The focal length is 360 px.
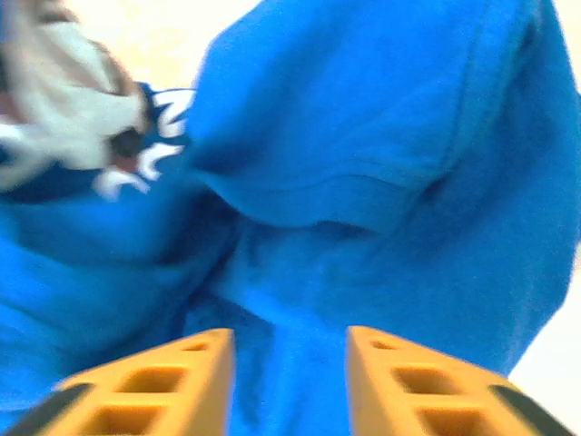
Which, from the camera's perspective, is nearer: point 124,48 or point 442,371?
point 442,371

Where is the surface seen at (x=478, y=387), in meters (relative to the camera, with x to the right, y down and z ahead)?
(0.034, 0.030, 0.063)

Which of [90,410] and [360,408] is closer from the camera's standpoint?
[90,410]

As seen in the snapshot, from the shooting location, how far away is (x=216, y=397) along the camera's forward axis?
0.079 meters

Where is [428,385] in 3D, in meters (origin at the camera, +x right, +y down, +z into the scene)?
(0.029, 0.035, 0.073)

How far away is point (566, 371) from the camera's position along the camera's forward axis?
0.447 ft

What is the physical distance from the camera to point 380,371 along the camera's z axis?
0.069m

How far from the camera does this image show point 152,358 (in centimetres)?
7.4

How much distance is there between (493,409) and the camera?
0.057 m

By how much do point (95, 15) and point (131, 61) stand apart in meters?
0.058

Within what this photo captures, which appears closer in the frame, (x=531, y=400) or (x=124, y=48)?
(x=531, y=400)

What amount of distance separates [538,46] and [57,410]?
0.469ft

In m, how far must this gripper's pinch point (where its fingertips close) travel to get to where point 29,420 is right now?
0.056

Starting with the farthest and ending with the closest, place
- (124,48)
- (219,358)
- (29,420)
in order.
(124,48) → (219,358) → (29,420)

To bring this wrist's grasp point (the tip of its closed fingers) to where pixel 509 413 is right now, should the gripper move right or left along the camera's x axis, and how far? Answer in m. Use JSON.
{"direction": "right", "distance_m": 0.034}

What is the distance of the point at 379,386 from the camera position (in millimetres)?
66

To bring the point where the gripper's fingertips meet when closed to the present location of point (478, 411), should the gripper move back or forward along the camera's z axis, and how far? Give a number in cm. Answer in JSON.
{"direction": "back", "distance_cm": 3.6}

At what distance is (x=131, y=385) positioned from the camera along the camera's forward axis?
2.72 inches

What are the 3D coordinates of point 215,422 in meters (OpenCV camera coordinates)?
(-0.016, 0.046, 0.078)

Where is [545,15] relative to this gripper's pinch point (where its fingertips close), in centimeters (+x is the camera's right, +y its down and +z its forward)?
(7.1, -9.0, 0.6)

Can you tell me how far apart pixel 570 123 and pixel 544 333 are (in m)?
0.084

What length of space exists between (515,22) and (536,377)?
13.0 cm

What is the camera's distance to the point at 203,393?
68mm

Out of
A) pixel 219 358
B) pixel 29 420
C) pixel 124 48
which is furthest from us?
pixel 124 48

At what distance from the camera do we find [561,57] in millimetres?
102

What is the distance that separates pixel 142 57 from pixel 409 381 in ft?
0.843

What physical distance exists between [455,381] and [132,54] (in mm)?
273
